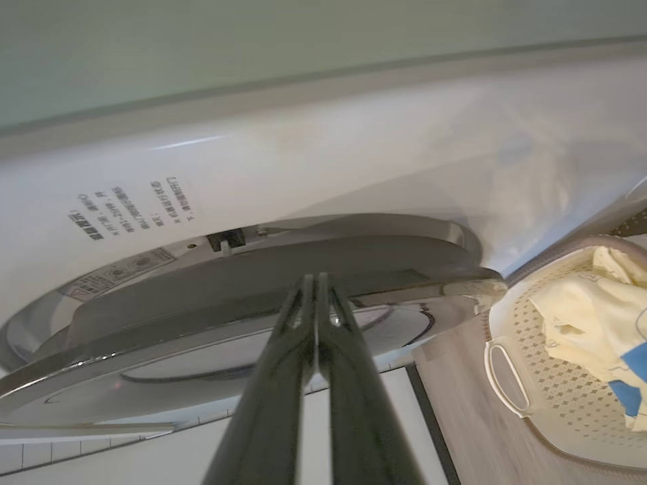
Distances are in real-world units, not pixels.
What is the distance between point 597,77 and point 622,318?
0.918 ft

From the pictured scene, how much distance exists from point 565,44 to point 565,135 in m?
0.059

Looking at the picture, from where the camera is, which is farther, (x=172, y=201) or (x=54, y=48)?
(x=172, y=201)

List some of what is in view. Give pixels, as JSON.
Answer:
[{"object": "washing machine door", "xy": [226, 323]}]

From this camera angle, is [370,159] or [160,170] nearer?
[160,170]

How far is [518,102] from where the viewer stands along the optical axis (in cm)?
12.6

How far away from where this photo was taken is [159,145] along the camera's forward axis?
0.096 metres

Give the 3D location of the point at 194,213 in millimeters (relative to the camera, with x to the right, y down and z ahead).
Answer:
(-51, -11, 130)

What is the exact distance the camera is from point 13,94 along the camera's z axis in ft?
0.241

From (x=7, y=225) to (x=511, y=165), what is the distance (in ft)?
0.682

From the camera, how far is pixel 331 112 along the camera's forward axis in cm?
10.2

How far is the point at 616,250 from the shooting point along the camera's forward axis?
301mm

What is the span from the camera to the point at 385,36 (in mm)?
88

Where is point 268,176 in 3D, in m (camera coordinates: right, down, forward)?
(-0.020, -0.024, 0.122)

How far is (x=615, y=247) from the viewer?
0.966ft

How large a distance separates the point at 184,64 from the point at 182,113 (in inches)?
0.55

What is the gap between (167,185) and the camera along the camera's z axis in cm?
11.2

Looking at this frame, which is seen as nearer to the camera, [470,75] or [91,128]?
[91,128]
